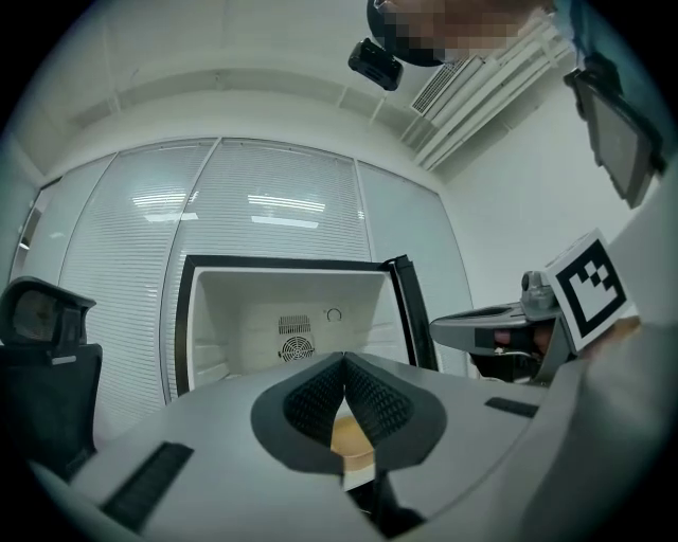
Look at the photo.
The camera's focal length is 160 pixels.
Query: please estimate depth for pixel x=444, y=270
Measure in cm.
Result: I'd say 122.1 cm.
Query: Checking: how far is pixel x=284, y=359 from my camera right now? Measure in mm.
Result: Close to 389 mm.
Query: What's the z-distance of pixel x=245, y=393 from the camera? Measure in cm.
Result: It's about 5.2 cm away.
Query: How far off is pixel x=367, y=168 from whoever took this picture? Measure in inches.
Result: About 49.7 in from the camera.
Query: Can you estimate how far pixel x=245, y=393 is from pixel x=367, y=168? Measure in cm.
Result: About 157.8 cm, straight-line.
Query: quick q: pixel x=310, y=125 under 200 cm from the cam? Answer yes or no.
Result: yes
